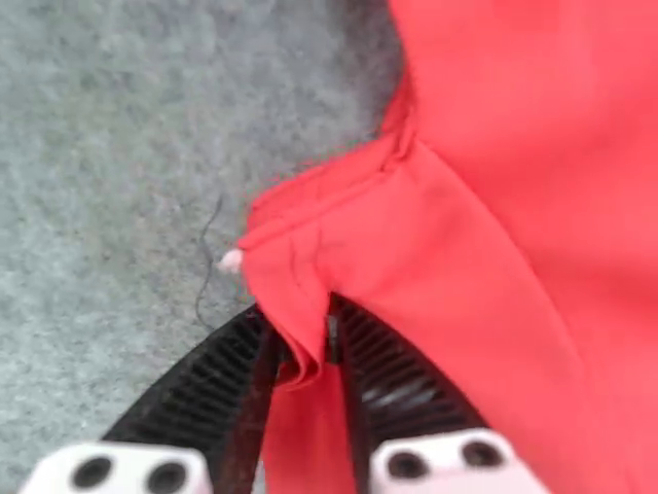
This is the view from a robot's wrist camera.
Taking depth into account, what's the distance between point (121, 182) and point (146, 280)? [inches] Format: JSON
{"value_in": 1.0}
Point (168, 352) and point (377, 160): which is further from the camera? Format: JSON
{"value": "point (168, 352)"}
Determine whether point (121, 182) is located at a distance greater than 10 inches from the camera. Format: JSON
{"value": false}
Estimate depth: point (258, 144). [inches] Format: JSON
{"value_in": 4.0}
